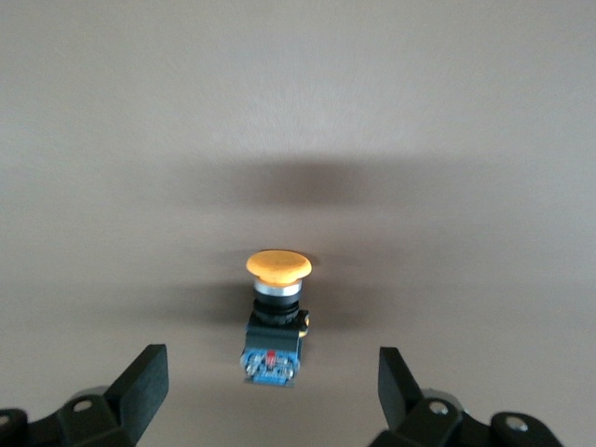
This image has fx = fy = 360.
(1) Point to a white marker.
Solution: not in frame
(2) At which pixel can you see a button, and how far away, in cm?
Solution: 275,316, 21.5 cm
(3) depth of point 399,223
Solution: about 23.0 cm
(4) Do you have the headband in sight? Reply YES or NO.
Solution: NO
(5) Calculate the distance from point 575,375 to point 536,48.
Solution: about 21.7 cm
